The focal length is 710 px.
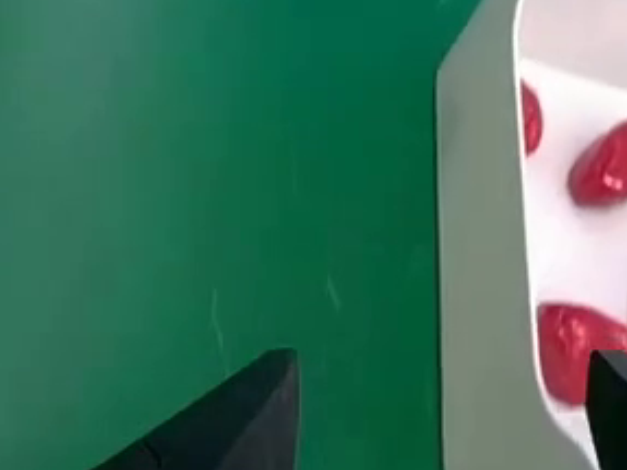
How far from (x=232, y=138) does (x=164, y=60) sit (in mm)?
32

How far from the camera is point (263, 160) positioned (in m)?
0.233

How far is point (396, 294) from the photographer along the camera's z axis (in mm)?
231

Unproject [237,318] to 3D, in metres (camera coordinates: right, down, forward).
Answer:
(-0.022, 0.025, 0.211)

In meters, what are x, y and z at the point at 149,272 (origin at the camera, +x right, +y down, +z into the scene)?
(-0.046, 0.011, 0.208)

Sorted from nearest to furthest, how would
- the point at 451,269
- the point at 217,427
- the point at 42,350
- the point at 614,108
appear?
the point at 217,427 → the point at 42,350 → the point at 451,269 → the point at 614,108

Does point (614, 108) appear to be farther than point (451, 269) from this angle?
Yes

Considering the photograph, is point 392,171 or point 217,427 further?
point 392,171

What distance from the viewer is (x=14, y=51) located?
21.9 centimetres

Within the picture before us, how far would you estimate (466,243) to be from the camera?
0.721ft

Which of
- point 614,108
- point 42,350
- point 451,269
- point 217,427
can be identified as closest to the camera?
point 217,427

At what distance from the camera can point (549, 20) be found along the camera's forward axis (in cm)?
26.3

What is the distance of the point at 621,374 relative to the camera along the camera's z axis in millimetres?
91

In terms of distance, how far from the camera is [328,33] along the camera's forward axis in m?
0.260

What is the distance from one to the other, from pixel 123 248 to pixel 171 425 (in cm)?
13.5

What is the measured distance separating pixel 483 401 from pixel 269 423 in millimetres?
127

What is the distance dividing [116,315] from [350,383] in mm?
70

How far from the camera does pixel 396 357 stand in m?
0.223

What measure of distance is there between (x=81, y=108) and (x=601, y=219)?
0.623 feet

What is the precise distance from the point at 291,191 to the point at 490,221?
0.066m

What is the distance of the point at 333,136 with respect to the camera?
9.64 inches

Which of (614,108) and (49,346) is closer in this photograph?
(49,346)

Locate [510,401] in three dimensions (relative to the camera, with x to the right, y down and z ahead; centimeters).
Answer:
(5.2, 4.4, 18.2)
